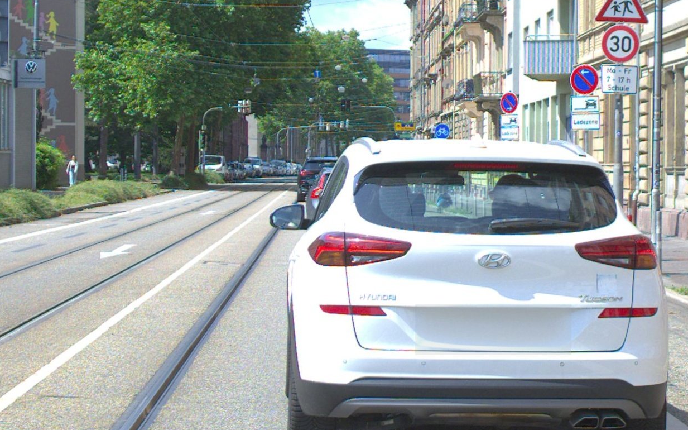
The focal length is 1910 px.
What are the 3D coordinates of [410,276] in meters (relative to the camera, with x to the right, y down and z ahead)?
(0.29, 0.27, 8.38)

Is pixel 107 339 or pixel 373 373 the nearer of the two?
pixel 373 373

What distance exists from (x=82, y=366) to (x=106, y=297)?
7.23 meters

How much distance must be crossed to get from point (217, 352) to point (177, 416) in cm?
408

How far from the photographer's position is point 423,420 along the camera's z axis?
328 inches

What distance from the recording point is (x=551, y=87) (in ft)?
210

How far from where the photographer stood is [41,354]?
1509 cm

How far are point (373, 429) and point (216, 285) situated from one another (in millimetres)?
15423

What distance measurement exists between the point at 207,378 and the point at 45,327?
397cm

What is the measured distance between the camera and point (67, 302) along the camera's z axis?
20.4 meters

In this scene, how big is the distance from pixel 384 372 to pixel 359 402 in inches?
6.8

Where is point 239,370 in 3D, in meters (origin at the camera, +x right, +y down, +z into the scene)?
(-0.78, 1.15, 14.28)

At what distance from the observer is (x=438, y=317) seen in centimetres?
835

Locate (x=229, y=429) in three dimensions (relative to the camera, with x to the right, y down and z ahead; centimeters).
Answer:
(-66, 124, 1114)

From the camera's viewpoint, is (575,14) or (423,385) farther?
(575,14)

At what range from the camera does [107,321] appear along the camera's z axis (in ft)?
59.4

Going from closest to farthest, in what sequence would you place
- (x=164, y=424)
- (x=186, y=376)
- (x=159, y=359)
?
(x=164, y=424) < (x=186, y=376) < (x=159, y=359)

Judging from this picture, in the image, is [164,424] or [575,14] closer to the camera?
[164,424]

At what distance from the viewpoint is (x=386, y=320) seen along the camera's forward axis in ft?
27.6

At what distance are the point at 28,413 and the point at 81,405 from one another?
1.64ft

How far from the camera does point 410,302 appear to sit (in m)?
8.38

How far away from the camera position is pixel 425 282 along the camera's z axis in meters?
8.37

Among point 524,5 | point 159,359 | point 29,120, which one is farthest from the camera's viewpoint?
point 29,120
